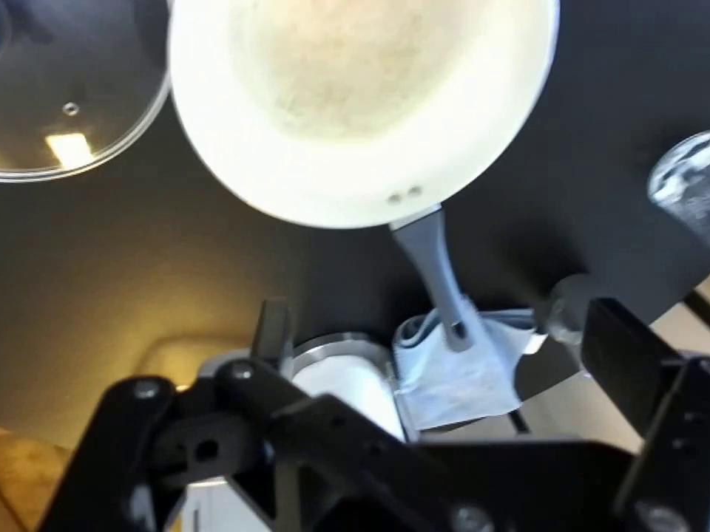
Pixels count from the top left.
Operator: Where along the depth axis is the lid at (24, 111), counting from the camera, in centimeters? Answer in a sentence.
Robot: The lid at (24, 111) sits 39.4 centimeters from the camera.
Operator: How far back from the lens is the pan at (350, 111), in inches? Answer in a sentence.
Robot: Seen from the camera, the pan at (350, 111) lies at a depth of 17.7 inches.
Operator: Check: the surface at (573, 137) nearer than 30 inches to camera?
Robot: yes
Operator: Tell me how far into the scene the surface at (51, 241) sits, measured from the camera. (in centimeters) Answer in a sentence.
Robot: The distance from the camera to the surface at (51, 241) is 47.0 centimeters.
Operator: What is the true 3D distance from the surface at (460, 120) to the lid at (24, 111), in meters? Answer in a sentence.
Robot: The direct distance between the surface at (460, 120) and the lid at (24, 111) works out to 0.329 meters.
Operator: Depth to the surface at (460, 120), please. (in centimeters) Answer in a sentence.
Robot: From where the picture was taken, the surface at (460, 120) is about 43.0 centimeters away.
